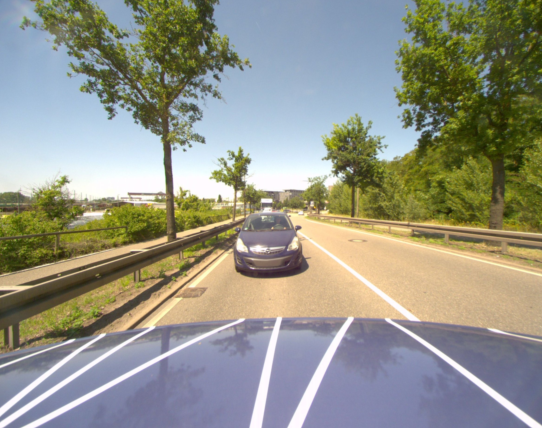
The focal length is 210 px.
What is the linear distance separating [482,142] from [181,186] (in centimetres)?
2518

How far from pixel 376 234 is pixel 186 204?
61.0 feet

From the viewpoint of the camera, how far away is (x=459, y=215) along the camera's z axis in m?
15.9

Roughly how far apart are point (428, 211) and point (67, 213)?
96.7 ft

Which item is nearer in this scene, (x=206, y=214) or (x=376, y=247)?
(x=376, y=247)

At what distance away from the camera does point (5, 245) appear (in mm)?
5302

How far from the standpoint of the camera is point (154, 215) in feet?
41.4

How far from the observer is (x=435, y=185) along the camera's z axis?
847 inches

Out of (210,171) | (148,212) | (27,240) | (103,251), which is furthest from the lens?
(210,171)

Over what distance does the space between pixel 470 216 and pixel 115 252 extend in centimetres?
2344

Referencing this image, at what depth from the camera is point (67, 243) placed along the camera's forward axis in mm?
8615

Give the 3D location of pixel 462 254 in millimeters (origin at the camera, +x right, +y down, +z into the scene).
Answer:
(6094, 1295, 6446)

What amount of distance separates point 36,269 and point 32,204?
31.1 ft

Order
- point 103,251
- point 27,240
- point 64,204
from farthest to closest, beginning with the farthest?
point 64,204 → point 103,251 → point 27,240

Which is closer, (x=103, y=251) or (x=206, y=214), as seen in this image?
(x=103, y=251)

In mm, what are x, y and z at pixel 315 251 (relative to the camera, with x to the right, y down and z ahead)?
(1743, 1455, 8139)

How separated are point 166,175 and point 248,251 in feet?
13.1

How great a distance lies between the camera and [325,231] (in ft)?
49.2

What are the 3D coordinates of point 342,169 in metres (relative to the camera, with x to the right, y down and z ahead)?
(6.37, -3.87, 18.25)

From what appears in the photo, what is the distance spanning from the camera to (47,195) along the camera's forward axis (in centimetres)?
1151

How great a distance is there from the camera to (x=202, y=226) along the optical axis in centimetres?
1976

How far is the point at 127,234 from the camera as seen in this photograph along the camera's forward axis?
952 cm

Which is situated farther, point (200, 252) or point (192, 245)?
point (200, 252)
